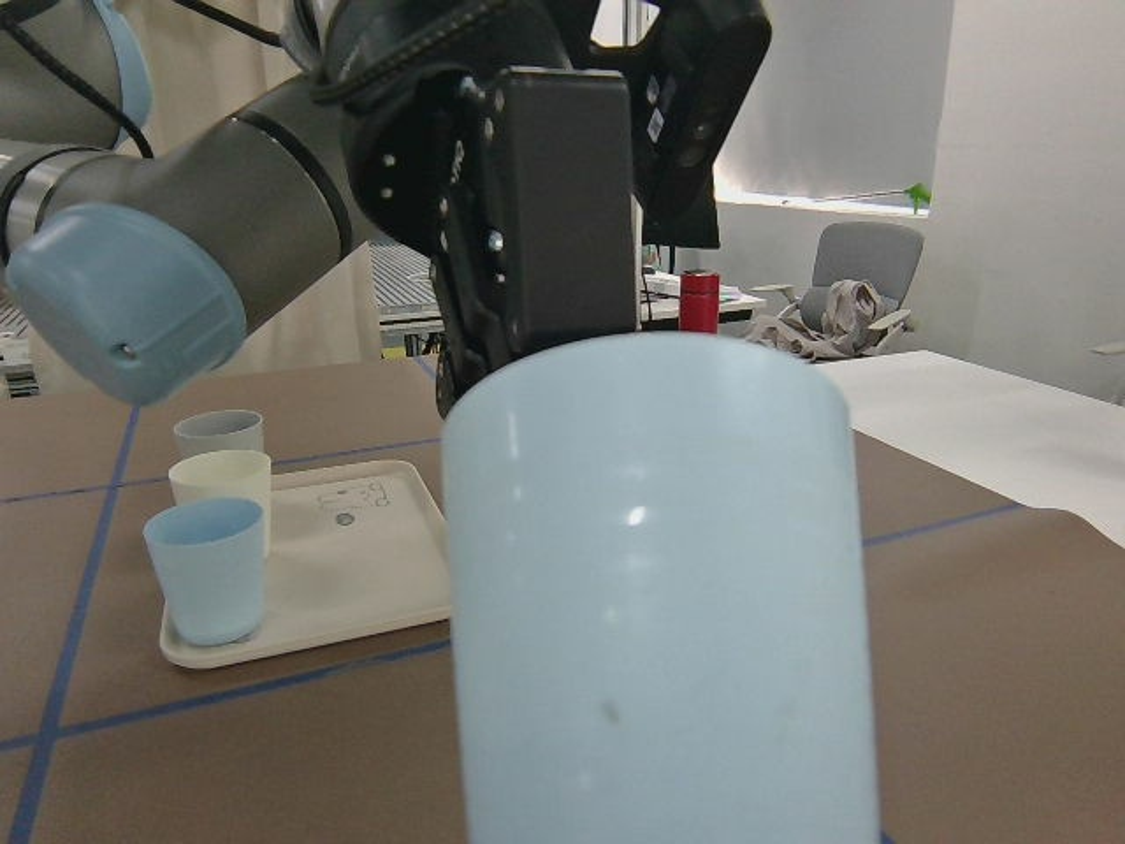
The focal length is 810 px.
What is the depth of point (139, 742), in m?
0.473
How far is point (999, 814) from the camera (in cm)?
41.5
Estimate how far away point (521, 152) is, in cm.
18.8
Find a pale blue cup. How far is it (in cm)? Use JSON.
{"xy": [204, 544], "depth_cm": 52.5}
